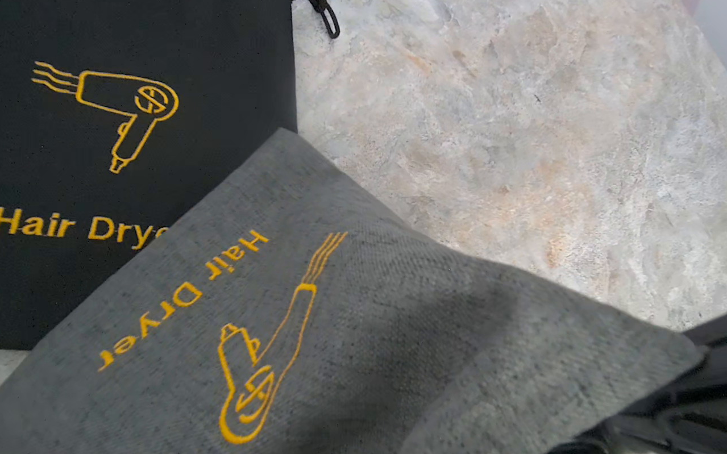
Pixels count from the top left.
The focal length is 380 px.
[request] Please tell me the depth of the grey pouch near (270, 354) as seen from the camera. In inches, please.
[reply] 6 inches
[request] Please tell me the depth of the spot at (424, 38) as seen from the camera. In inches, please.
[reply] 13 inches
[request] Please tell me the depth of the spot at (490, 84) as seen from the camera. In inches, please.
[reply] 13 inches
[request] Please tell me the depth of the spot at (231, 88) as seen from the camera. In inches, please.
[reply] 10 inches
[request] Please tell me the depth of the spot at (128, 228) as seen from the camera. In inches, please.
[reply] 9 inches
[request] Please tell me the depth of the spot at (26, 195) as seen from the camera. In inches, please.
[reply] 8 inches
